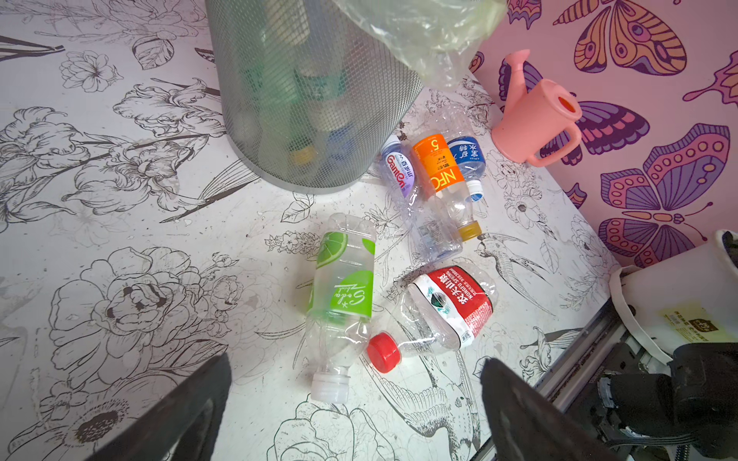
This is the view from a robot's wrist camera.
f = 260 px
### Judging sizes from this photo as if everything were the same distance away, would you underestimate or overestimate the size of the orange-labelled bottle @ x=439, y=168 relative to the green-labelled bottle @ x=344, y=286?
Underestimate.

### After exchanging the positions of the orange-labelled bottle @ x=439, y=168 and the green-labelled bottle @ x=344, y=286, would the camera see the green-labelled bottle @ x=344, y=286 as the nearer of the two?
No.

